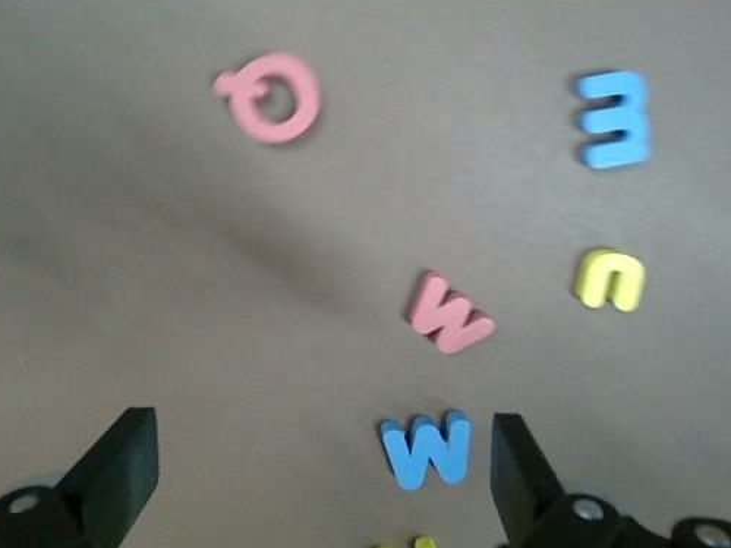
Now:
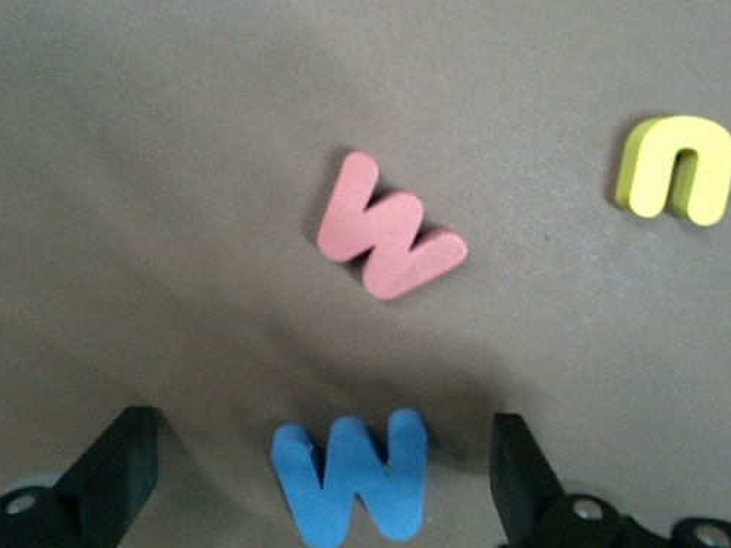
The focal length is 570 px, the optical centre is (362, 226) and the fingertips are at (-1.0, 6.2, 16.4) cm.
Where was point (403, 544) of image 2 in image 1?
[455, 486]
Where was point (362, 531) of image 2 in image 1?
[432, 479]
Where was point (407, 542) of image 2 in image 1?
[457, 485]
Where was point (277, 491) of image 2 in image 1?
[385, 456]
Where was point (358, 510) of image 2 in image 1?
[430, 467]
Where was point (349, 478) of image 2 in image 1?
[426, 450]
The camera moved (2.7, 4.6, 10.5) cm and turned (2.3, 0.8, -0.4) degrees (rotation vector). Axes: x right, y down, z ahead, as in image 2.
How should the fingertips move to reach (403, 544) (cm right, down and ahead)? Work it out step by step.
In image 1: (455, 486)
Lens distortion: small
With the camera's turn undone = (455, 486) rotated by (-2.3, -0.8, 0.4) degrees = (447, 514)
Disparity in x = 447 - 403 = 44 px
Pixels from centre = 447 - 362 = 85 px
Depth = (focal length * move right - pixels from centre * move ahead) / disparity = (570 * 2.7 - 85 * 10.5) / 44 = (1539 - 892.5) / 44 = 646.5 / 44 = 14.7 cm
Right of the camera = (x - centre x) * depth / focal length = (403 - 362) * 14.7 / 570 = 1.1 cm
Down from the camera = (y - centre y) * depth / focal length = (544 - 226) * 14.7 / 570 = 8.2 cm
From the fingertips = (right, down, depth) - fingertips = (1.1, 8.2, 14.7) - (-1.0, 6.2, 16.4) = (2.1, 2.0, -1.7) cm
Between the fingers? no
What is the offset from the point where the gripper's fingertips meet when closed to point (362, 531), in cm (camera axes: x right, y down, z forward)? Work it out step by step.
In image 1: (432, 479)
Lens distortion: small
With the camera's turn undone = (432, 479) rotated by (-2.3, -0.8, 0.4) degrees = (423, 507)
Disparity in x = 423 - 362 = 61 px
Pixels from centre = 423 - 362 = 61 px
Depth = (focal length * move right - pixels from centre * move ahead) / disparity = (570 * 2.7 - 61 * 10.5) / 61 = (1539 - 640.5) / 61 = 898.5 / 61 = 14.7 cm
Right of the camera = (x - centre x) * depth / focal length = (362 - 362) * 14.7 / 570 = 0.0 cm
Down from the camera = (y - centre y) * depth / focal length = (531 - 226) * 14.7 / 570 = 7.9 cm
From the fingertips = (right, down, depth) - fingertips = (0.0, 7.9, 14.7) - (-1.0, 6.2, 16.4) = (1.0, 1.7, -1.7) cm
Between the fingers? maybe
